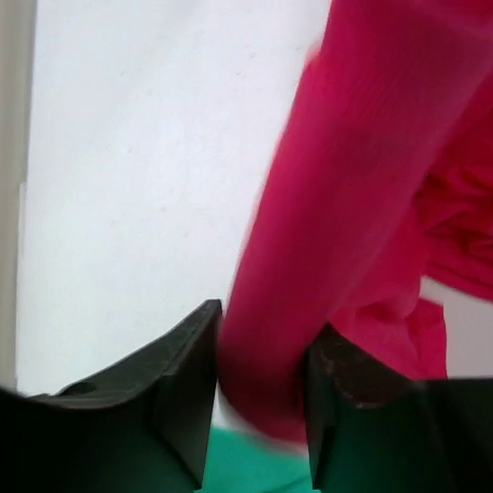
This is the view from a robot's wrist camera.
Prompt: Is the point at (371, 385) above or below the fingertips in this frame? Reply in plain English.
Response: In the frame, the point at (371, 385) is below the fingertips.

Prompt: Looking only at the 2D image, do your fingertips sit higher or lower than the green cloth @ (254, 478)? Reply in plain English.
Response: In the 2D image, the fingertips appear higher than the green cloth @ (254, 478).

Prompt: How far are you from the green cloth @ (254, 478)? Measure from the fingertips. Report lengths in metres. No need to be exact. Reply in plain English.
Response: 0.25 metres in a straight line.

